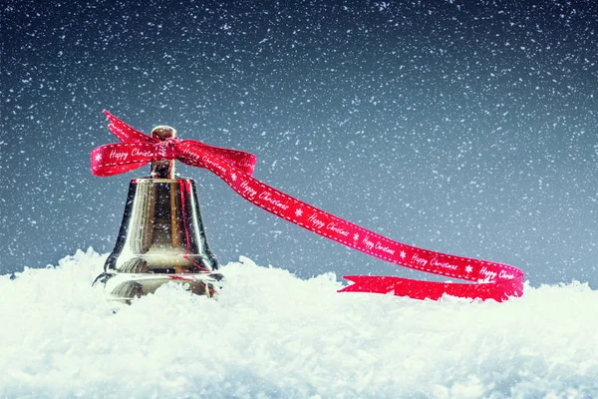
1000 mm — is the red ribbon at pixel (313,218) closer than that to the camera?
Yes.
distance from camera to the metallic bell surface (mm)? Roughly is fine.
638 mm.
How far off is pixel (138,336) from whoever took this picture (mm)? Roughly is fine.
567 mm.
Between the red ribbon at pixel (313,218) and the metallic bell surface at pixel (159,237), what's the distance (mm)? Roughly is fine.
85 mm.
